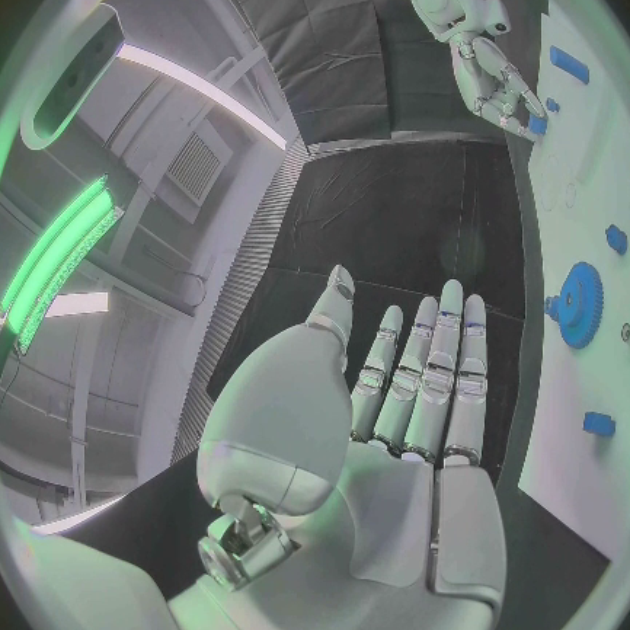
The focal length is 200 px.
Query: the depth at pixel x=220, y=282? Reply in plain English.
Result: Roughly 1.5 m from the viewpoint.
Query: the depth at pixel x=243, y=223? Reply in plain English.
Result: Roughly 1.6 m from the viewpoint.
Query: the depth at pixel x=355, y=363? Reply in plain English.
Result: Roughly 0.7 m from the viewpoint.
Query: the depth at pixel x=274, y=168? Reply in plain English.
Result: Roughly 1.7 m from the viewpoint.
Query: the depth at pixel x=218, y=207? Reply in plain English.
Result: Roughly 1.9 m from the viewpoint.
